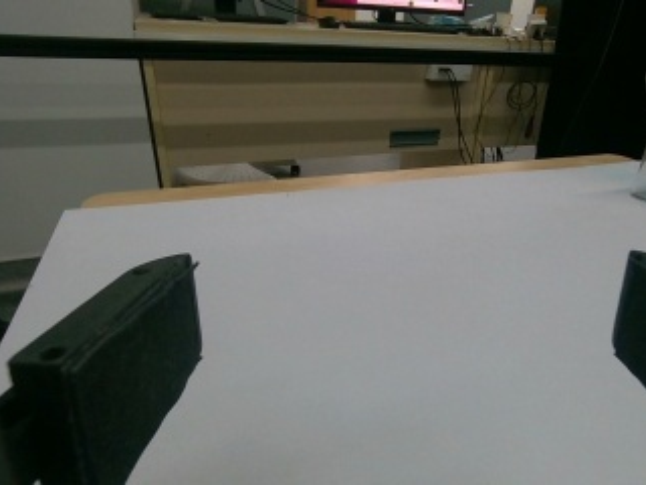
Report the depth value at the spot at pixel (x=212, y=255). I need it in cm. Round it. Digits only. 34
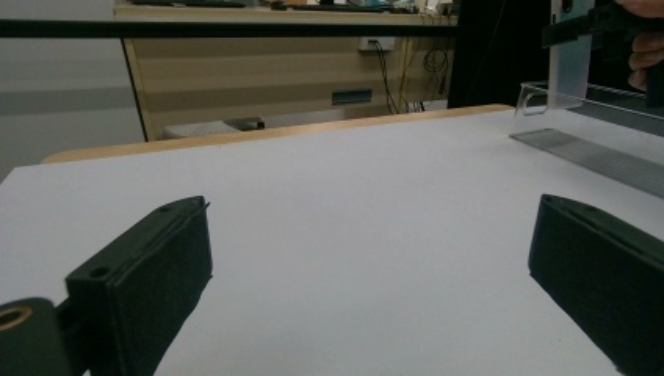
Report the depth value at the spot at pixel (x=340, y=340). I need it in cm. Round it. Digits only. 18
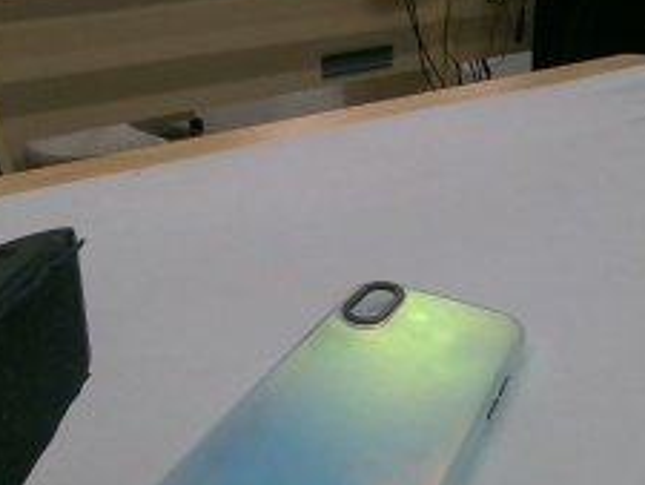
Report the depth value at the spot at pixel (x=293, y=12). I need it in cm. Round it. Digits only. 150
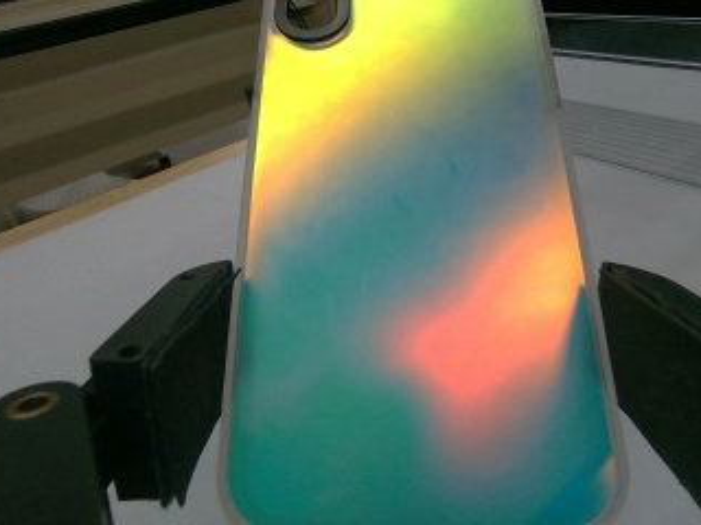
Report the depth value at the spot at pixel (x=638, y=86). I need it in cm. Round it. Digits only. 29
